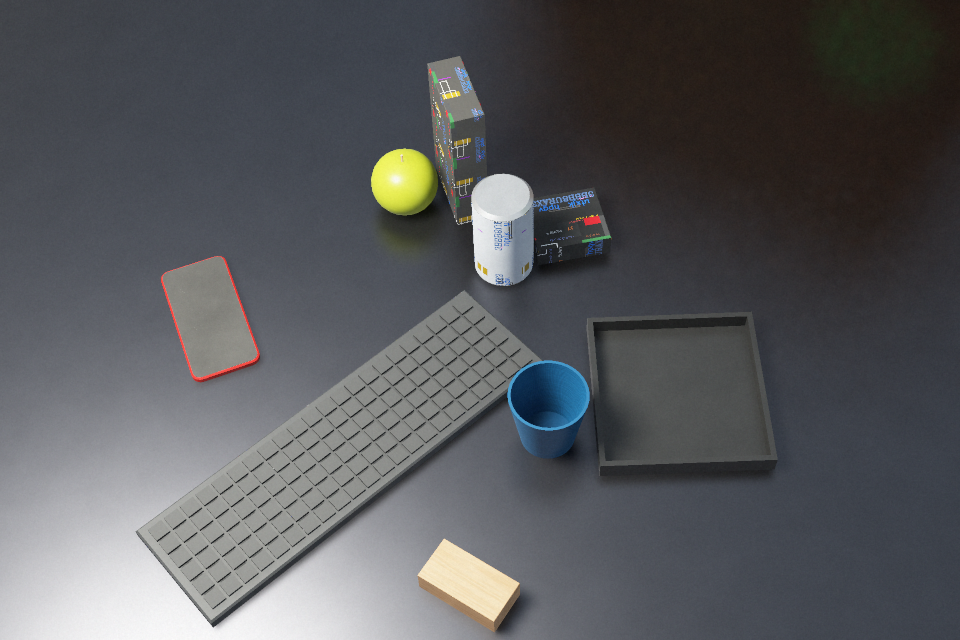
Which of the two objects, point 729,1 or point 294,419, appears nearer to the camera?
point 294,419

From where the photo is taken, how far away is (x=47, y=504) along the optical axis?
1341mm

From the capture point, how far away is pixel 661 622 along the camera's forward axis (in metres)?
1.250

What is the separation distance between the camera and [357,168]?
1.587 m

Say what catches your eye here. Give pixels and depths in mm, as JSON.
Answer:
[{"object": "can", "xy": [503, 229], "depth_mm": 1393}, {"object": "keyboard", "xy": [335, 457], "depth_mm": 1343}]

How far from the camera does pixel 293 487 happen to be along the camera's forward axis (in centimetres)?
132.5

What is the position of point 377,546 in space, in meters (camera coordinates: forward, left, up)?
(1.304, 0.101, -0.223)

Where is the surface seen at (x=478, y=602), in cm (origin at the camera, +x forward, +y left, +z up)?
(123.8, 0.1, -26.5)

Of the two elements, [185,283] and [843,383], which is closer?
[843,383]

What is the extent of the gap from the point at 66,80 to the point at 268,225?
372mm

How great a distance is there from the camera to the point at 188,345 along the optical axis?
1437 mm

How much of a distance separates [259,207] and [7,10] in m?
0.510

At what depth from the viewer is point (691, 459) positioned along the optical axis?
1.325 metres

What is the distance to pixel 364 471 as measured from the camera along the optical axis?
1.336 m

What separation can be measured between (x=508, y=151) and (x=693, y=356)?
0.359 metres

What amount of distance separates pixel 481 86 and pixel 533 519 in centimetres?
60.2

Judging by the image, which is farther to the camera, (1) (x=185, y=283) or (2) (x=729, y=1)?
(2) (x=729, y=1)

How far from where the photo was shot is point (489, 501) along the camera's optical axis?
4.358 feet
